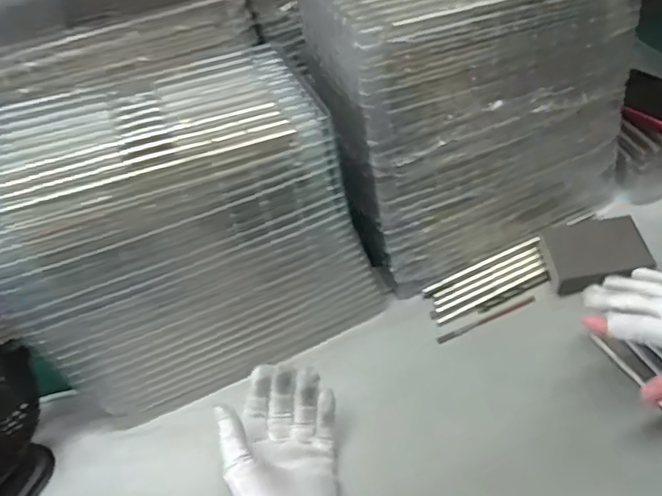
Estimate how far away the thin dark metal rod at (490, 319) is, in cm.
57.0
